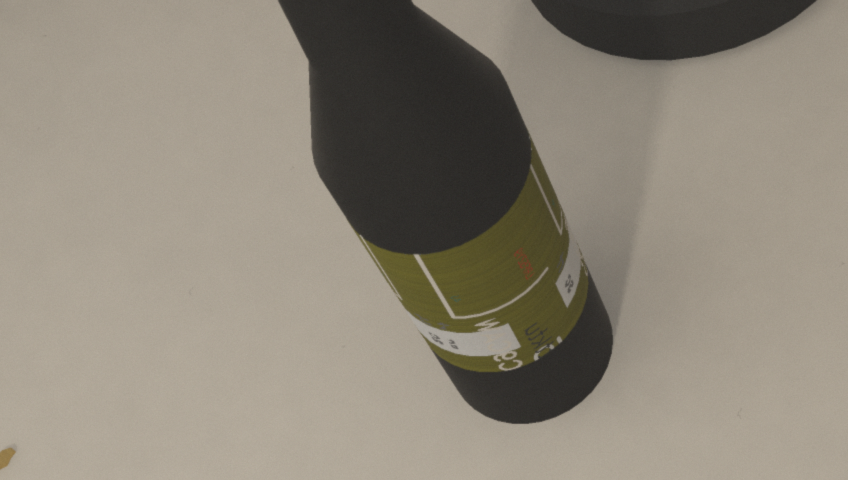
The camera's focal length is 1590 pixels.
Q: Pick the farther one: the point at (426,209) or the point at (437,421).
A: the point at (437,421)
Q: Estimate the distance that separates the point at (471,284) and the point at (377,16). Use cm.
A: 10.4 centimeters
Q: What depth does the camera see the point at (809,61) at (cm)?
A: 59.2 centimeters
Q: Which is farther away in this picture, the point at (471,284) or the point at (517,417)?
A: the point at (517,417)
